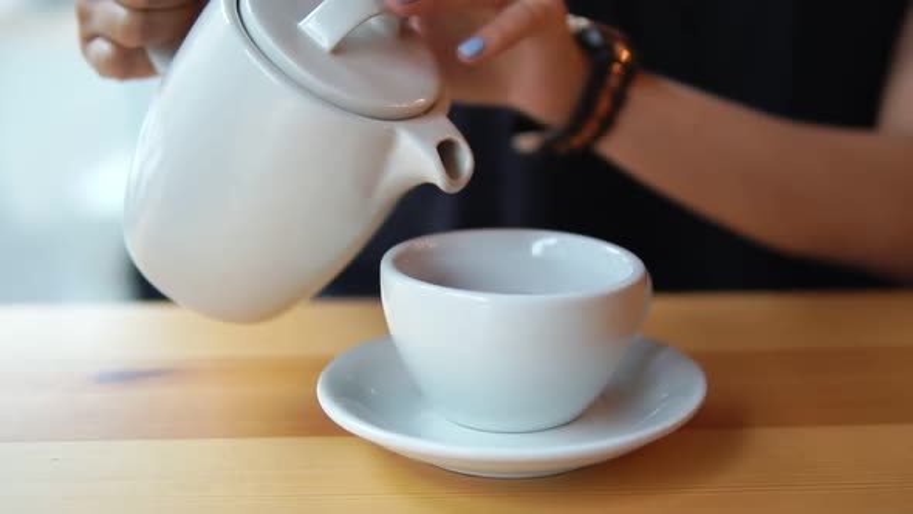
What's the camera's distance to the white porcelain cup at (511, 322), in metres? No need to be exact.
0.45 m
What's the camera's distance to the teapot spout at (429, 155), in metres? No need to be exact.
0.45 m
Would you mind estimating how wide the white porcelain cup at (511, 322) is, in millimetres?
88 mm
